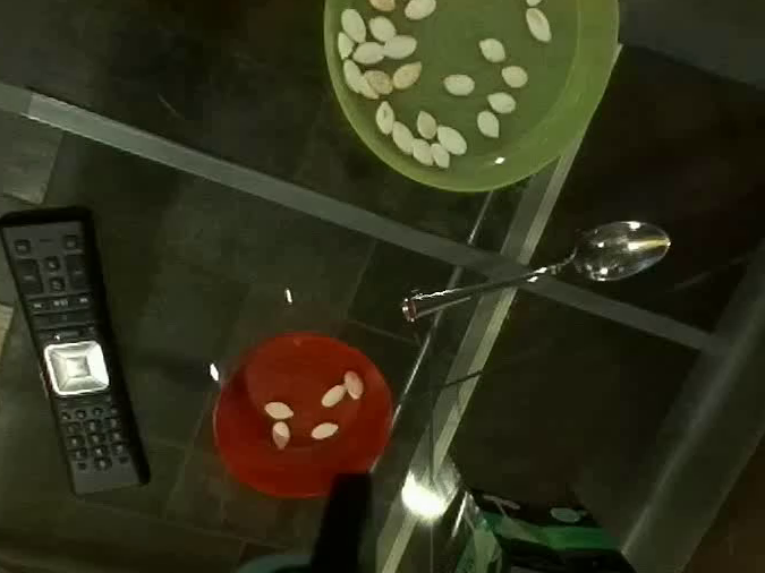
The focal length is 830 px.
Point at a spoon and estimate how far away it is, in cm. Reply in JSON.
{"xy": [622, 246], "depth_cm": 60.5}
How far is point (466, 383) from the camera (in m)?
0.652
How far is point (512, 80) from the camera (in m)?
0.535
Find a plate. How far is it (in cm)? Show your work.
Position in the image: (567, 65)
Opposite edges: (336, 92), (603, 92)
Span in the image = 603 - 336 = 267 px
Physical span ~ 17.3 cm
Distance from the camera = focal length * physical span / span in the image = 830 * 17.3 / 267 = 53.8 cm
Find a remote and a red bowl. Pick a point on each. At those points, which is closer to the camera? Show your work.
Remote: at (48, 234), depth ~ 48.8 cm
Red bowl: at (295, 365), depth ~ 58.3 cm
Depths: 48.8 < 58.3
Closer: remote
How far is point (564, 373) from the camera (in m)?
0.671
